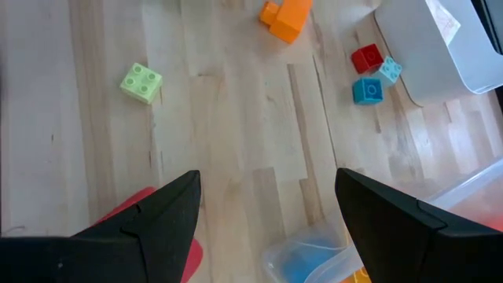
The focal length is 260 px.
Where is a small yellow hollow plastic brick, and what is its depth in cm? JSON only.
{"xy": [142, 82], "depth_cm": 27.3}
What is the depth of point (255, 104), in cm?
32.6
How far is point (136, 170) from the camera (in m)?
0.27
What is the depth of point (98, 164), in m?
0.27
